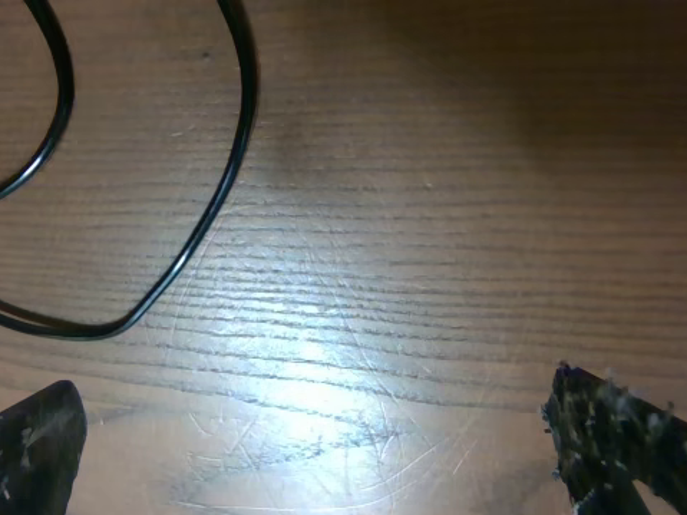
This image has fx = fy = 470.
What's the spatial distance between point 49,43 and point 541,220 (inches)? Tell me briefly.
The distance separating point 49,43 and point 541,220 is roughly 7.0 inches.
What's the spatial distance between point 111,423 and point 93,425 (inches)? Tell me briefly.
The distance separating point 111,423 and point 93,425 is roughly 0.3 inches.
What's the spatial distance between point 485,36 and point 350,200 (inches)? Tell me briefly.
The distance separating point 485,36 and point 350,200 is roughly 2.6 inches.
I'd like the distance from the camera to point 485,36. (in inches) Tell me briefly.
The distance from the camera to point 485,36 is 5.8 inches.
